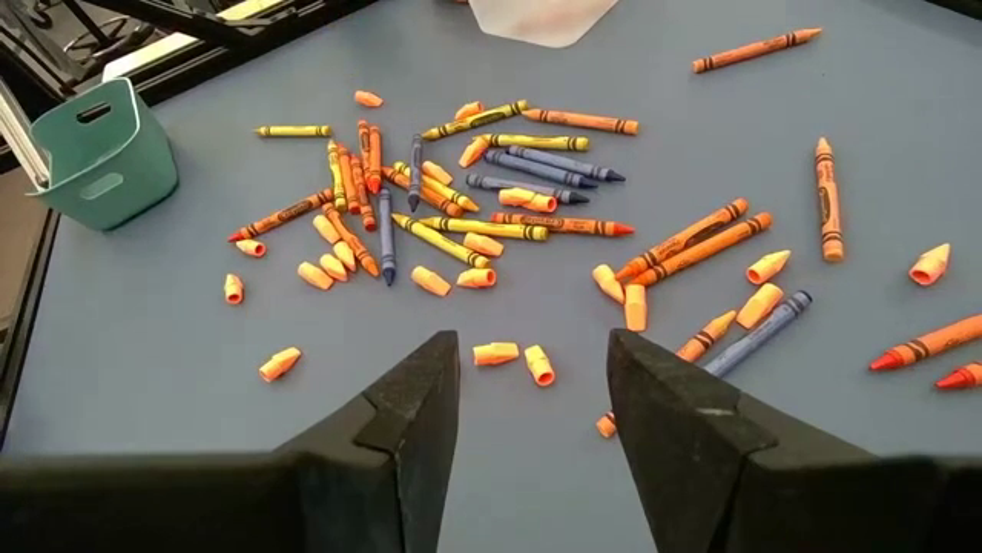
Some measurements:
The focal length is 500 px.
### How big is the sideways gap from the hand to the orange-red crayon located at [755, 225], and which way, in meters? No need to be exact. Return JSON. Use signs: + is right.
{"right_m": 0.14}

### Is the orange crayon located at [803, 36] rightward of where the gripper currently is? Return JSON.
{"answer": true}

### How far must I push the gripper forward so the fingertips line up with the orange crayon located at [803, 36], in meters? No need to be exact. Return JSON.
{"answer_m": 0.31}

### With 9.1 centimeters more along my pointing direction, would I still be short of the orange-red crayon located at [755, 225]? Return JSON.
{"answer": true}

